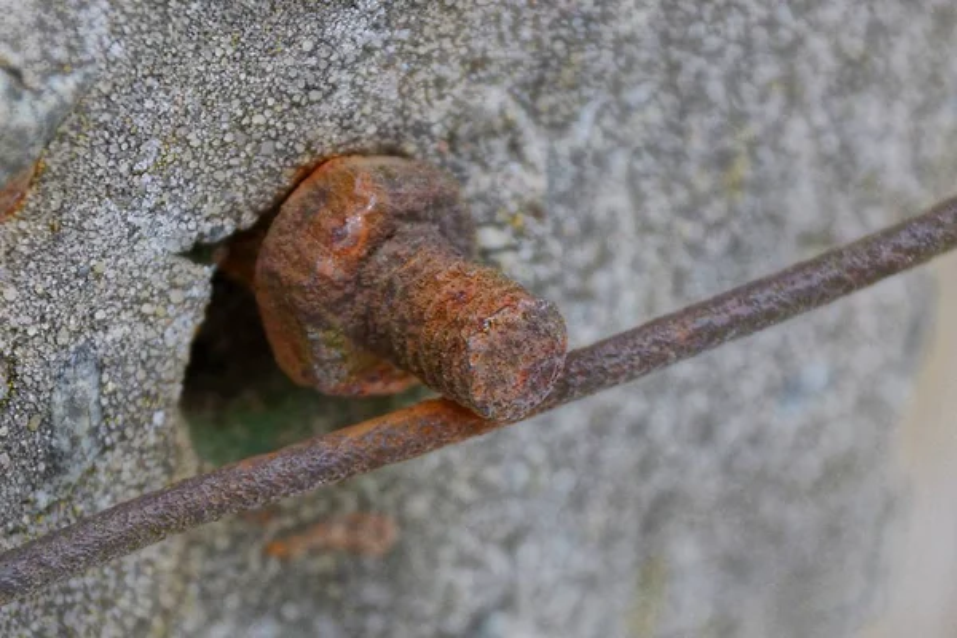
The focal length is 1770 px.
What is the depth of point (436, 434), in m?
0.140
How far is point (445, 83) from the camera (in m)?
0.152
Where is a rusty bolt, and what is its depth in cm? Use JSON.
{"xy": [399, 294], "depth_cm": 14.3}
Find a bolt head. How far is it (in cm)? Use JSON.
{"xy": [337, 262], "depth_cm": 14.4}
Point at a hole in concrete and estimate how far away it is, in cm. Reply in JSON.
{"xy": [252, 380], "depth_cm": 16.4}
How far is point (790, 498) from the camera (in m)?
0.187
